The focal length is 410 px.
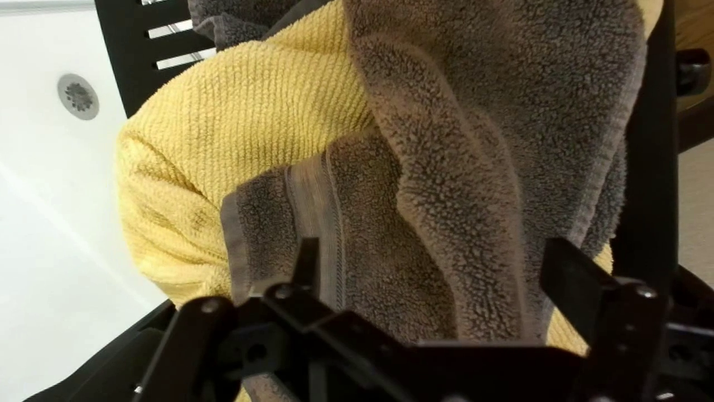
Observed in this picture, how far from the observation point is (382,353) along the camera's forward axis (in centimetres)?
8.5

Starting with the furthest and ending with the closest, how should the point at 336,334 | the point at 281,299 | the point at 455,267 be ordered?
the point at 455,267, the point at 281,299, the point at 336,334

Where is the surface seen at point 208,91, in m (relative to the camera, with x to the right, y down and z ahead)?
(-0.114, -0.086, 0.313)

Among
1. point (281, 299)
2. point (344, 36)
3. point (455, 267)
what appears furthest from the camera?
point (344, 36)

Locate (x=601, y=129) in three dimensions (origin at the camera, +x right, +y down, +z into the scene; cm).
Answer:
(12.8, -3.9, 21.5)

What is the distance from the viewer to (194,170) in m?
0.329

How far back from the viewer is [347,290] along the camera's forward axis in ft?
0.877

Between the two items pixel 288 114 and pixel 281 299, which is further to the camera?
pixel 288 114

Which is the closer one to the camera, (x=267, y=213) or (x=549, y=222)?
(x=549, y=222)

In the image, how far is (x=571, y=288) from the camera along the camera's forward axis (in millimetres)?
140

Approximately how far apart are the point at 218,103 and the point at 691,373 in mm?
308

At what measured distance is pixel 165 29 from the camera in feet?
1.215

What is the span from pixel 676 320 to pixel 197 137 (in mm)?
310

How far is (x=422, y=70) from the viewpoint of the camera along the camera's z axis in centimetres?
24.2

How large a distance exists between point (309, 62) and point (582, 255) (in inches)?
8.93

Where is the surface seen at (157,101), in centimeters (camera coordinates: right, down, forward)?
(-16.0, -8.1, 32.9)

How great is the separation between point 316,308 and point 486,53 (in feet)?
0.641

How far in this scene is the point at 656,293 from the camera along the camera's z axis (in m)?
0.114

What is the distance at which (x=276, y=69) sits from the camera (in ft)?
0.982

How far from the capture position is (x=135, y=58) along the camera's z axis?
381 millimetres

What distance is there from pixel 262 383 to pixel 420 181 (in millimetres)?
165

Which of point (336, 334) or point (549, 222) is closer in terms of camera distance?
point (336, 334)

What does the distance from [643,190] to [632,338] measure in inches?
10.47
